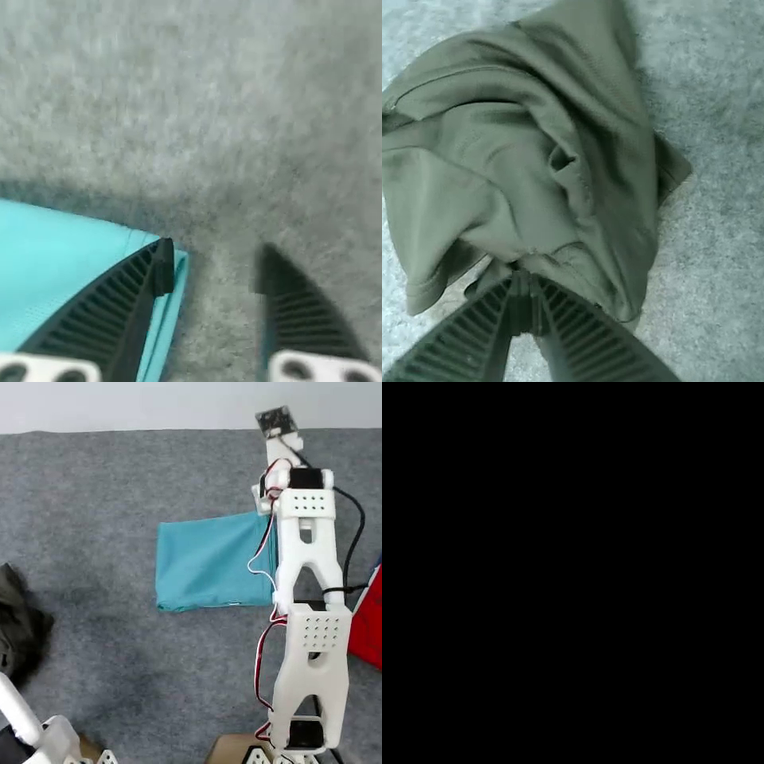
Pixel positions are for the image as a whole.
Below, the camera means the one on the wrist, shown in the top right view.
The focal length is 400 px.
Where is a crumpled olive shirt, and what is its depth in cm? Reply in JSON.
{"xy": [518, 169], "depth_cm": 19.5}
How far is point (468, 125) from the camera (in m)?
0.202
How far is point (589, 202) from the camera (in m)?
0.175
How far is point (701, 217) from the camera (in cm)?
24.1
